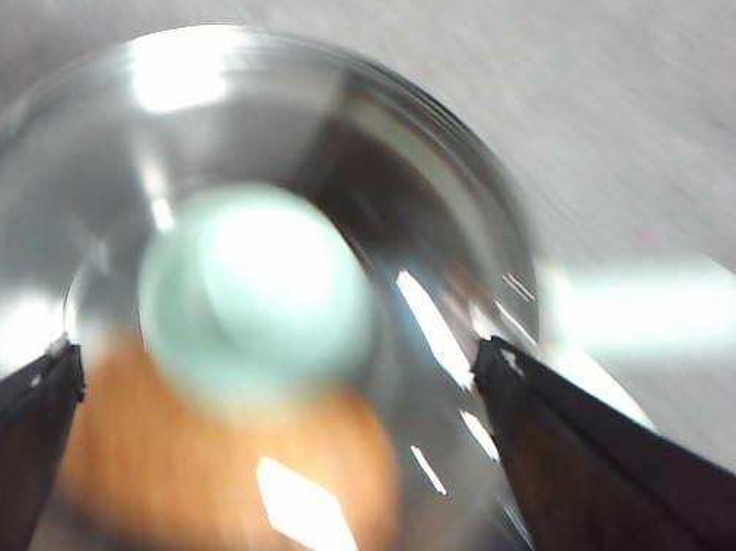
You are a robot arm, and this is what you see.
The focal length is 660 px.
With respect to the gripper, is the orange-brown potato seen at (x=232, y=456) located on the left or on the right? left
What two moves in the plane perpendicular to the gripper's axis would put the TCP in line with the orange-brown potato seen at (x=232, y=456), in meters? 0.01m left, 0.04m down
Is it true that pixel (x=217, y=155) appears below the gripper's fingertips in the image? nope
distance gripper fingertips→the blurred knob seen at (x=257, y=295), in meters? 0.02m
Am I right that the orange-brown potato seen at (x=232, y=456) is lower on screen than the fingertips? yep
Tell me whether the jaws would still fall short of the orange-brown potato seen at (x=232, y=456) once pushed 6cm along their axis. nope
